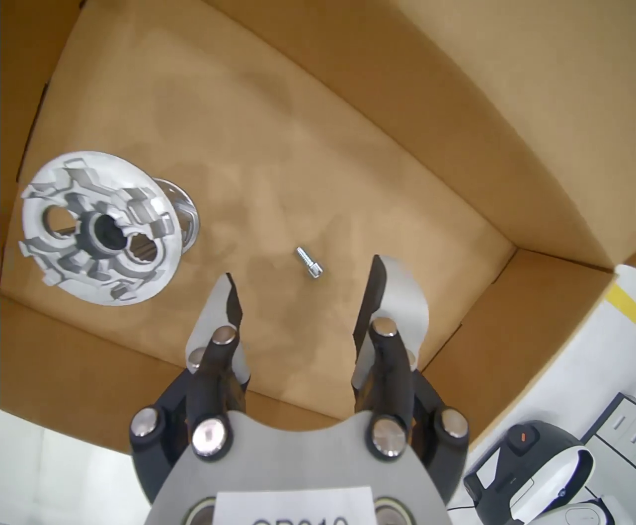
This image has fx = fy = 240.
the point at (82, 200)–the ribbed metal hub at (100, 239) distance	0.014 meters
the small screw at (309, 264) range from camera	0.148 meters
range to the ribbed metal hub at (100, 239)	0.083 meters
far object the point at (513, 295) vs the point at (383, 278)	the point at (513, 295)
the point at (232, 119) depth from viewpoint	0.122 meters
